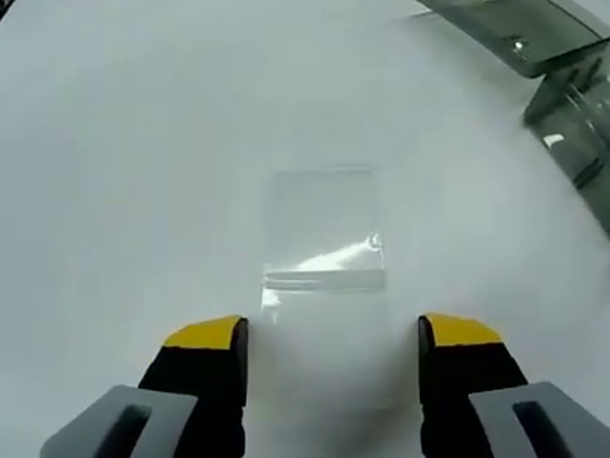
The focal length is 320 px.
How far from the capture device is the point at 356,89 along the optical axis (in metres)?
0.171

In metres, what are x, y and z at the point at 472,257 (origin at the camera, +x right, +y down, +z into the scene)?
(0.075, 0.015, 0.132)

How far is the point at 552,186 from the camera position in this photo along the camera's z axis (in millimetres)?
138

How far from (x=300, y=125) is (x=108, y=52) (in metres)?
0.204

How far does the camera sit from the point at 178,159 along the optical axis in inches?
6.41

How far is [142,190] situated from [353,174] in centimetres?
11.2

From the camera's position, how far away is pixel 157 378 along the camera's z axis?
7.6 cm

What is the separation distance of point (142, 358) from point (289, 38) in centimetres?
21.2

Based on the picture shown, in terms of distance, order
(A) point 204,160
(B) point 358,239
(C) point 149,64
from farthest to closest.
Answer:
(C) point 149,64, (A) point 204,160, (B) point 358,239

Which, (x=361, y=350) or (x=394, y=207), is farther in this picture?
(x=394, y=207)

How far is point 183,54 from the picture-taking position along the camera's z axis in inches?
7.78

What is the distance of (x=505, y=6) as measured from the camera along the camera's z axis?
0.538 feet

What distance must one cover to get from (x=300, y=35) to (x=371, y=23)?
0.054 metres

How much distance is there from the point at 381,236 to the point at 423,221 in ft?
0.071

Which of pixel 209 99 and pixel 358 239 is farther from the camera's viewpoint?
pixel 209 99

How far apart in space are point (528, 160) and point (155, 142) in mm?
215

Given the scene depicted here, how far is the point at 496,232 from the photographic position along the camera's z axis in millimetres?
134

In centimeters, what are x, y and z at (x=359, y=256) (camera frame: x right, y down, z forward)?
(2.3, 1.2, 13.7)

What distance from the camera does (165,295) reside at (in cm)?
13.7

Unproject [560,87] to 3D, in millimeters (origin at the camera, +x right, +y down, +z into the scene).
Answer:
(166, -85, 144)

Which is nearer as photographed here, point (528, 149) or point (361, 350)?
point (361, 350)

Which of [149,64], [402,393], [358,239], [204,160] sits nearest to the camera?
[402,393]

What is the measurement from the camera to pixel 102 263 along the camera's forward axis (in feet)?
0.473
